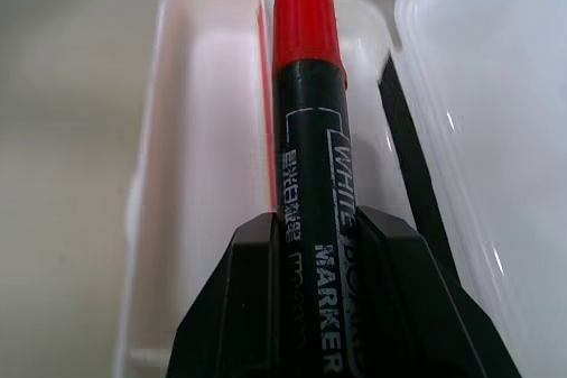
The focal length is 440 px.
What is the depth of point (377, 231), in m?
0.08
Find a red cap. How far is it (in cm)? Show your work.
Pixel: (304, 14)
Endpoints: (274, 26), (335, 21)
Span in the image = √((335 − 274)² + (26 − 21)²) = 61 px
True span ≈ 1.7 cm
Distance from the camera = focal length × true span / span in the image = 440 × 1.7 / 61 = 12.3 cm
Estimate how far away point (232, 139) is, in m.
0.14
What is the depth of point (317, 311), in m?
0.08
